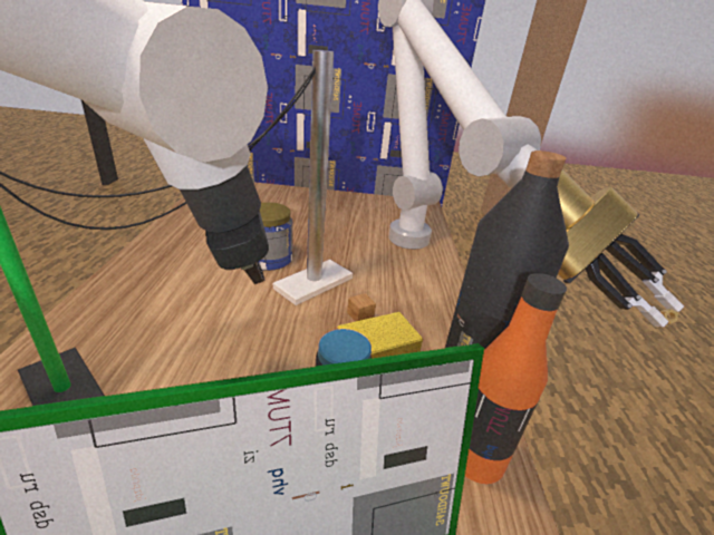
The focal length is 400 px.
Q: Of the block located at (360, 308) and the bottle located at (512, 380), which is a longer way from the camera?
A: The block.
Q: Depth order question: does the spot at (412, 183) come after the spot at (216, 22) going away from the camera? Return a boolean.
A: True
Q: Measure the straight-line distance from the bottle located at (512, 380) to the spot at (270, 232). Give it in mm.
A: 470 millimetres.
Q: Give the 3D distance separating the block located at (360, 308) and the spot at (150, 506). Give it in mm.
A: 389 millimetres.
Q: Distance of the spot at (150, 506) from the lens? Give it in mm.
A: 255 millimetres.
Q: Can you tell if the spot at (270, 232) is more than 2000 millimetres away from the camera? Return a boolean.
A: False
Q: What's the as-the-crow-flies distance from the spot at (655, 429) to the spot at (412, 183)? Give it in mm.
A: 1447 millimetres.
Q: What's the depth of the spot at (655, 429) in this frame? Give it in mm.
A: 1490 millimetres.
